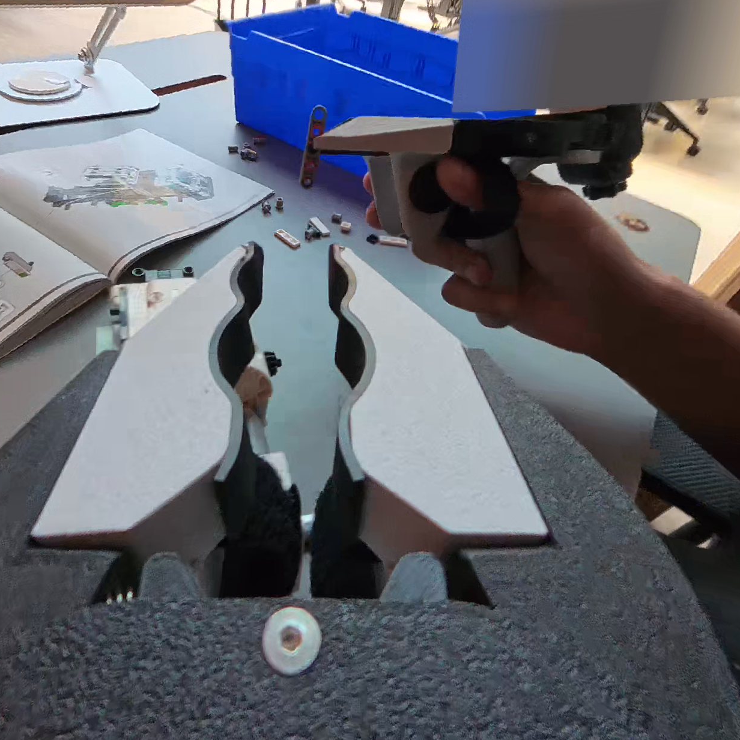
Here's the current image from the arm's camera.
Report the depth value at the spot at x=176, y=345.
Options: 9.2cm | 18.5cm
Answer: 9.2cm
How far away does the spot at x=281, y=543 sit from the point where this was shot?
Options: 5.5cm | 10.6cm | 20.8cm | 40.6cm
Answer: 20.8cm
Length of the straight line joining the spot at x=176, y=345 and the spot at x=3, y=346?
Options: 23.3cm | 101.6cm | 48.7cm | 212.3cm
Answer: 23.3cm
